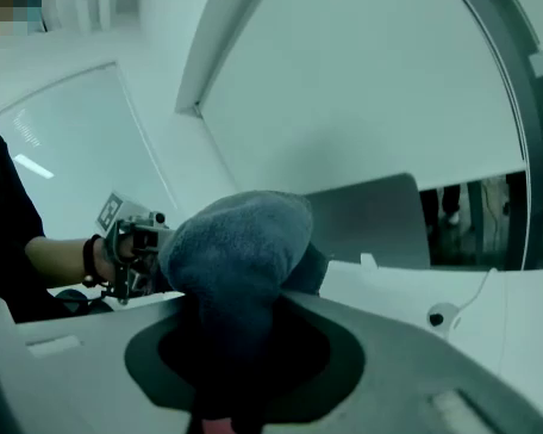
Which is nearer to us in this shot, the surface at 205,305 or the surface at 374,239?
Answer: The surface at 205,305 is closer.
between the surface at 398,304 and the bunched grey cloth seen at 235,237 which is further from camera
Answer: The more distant is the surface at 398,304.
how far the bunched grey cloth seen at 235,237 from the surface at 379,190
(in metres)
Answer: Estimated: 0.360 meters.
